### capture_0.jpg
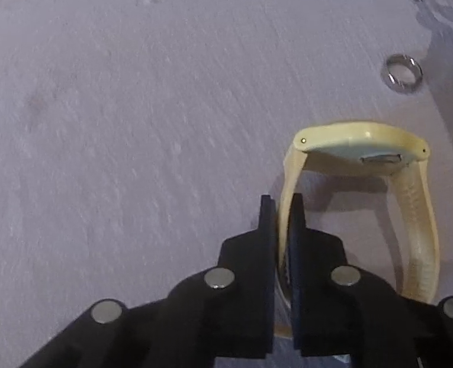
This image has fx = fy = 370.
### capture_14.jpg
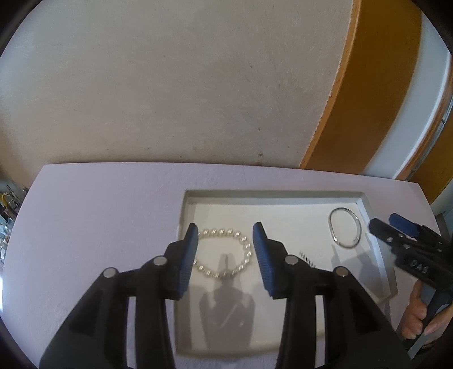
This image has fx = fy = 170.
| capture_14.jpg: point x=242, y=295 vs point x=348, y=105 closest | point x=242, y=295 |
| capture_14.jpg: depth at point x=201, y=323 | 13.6 centimetres |
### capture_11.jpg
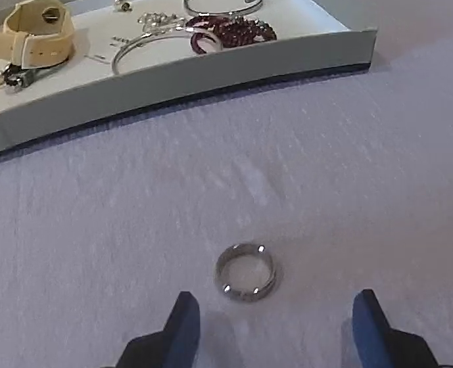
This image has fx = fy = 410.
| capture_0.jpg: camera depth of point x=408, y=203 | 11.5 centimetres |
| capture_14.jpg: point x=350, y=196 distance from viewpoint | 23.8 centimetres |
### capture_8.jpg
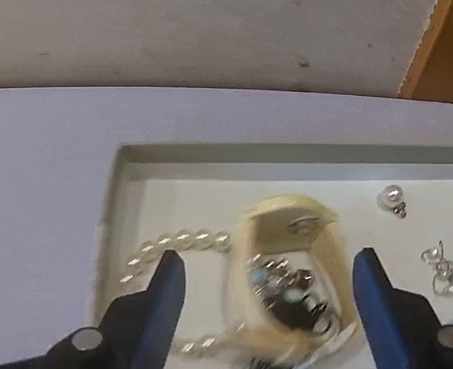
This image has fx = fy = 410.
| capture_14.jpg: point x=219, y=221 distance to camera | 21.6 centimetres |
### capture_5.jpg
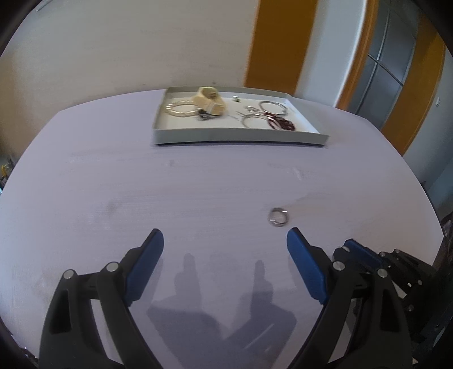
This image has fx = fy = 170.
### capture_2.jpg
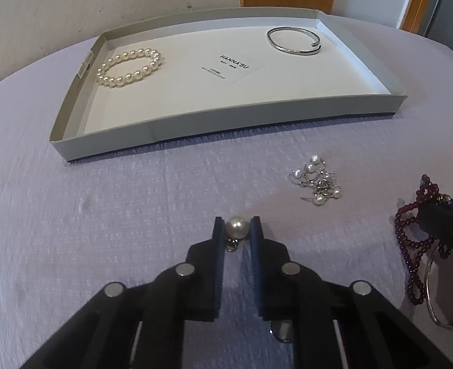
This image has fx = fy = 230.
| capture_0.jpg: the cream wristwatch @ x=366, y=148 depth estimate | 10.5 centimetres |
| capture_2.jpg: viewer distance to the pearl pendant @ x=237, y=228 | 12.9 centimetres |
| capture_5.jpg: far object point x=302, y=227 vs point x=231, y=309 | point x=302, y=227 |
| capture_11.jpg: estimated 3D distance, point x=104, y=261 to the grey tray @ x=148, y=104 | 9.1 centimetres |
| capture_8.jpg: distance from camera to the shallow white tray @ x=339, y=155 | 22.4 centimetres |
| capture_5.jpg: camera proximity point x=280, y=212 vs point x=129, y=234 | point x=129, y=234 |
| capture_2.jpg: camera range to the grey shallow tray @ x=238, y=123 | 15.5 centimetres |
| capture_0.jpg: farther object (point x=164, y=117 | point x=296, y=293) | point x=164, y=117 |
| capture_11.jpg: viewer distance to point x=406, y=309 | 12.9 centimetres |
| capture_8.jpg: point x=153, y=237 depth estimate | 21.0 centimetres |
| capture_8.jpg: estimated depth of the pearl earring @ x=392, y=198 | 22.3 centimetres |
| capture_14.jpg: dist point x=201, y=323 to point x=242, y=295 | 5.4 centimetres |
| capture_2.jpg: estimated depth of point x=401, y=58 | 23.4 centimetres |
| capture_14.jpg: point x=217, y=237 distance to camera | 20.1 centimetres |
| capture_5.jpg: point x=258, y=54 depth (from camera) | 35.5 centimetres |
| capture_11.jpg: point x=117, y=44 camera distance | 27.4 centimetres |
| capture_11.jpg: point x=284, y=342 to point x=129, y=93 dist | 14.2 centimetres |
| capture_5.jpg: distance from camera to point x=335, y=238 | 17.2 centimetres |
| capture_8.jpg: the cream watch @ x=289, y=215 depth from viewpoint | 18.3 centimetres |
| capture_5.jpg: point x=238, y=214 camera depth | 18.2 centimetres |
